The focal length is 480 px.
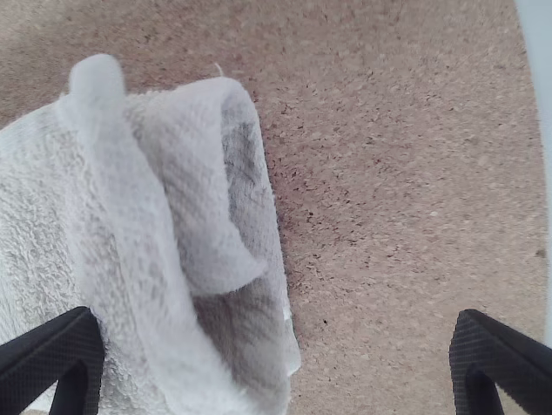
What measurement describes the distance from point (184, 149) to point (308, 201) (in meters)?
0.040

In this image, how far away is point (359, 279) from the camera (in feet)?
0.413

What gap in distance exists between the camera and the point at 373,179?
0.121 m

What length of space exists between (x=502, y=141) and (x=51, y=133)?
0.381 feet

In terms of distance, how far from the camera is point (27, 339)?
71 mm

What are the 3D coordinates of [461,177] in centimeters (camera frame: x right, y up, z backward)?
(4.9, 0.8, -11.8)

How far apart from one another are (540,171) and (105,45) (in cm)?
12.9

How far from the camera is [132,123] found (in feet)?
0.322

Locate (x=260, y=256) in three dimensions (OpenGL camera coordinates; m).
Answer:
(-0.004, -0.012, -0.117)

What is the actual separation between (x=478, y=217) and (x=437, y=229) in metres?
0.012

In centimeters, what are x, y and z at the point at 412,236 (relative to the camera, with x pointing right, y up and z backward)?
(3.6, -0.8, -12.2)

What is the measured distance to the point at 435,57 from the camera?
0.373 feet

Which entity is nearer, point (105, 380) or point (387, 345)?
point (105, 380)

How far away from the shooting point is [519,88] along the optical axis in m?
0.112

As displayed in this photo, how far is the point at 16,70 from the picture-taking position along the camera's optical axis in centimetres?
12.8

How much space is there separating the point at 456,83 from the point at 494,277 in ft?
0.179

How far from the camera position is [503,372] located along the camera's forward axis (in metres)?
0.071

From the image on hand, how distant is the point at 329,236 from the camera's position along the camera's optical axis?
4.92 inches

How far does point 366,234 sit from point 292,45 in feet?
0.173
